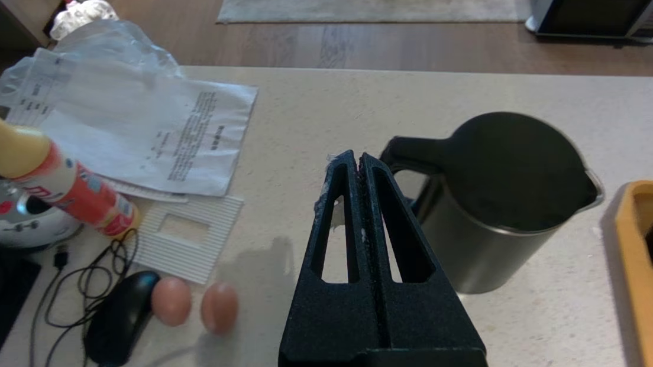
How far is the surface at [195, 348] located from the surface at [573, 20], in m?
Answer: 1.878 m
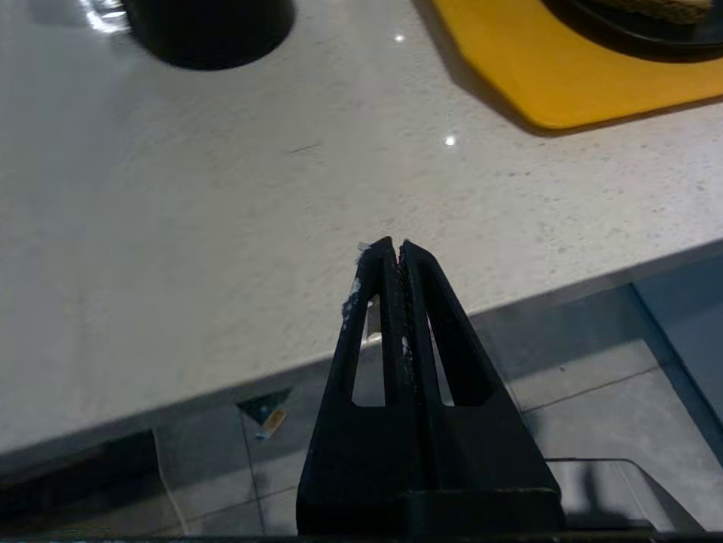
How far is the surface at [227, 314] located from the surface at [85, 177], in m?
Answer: 0.146 m
